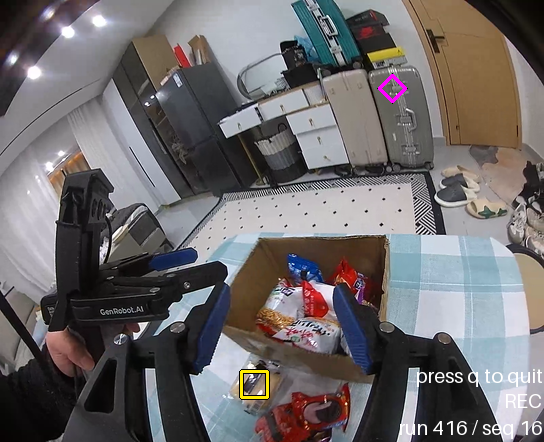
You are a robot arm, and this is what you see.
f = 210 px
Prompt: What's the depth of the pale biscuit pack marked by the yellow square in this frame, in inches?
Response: 9.3

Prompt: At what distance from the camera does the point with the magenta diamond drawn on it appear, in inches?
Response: 38.8

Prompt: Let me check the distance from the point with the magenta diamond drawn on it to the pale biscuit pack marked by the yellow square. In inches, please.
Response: 63.0

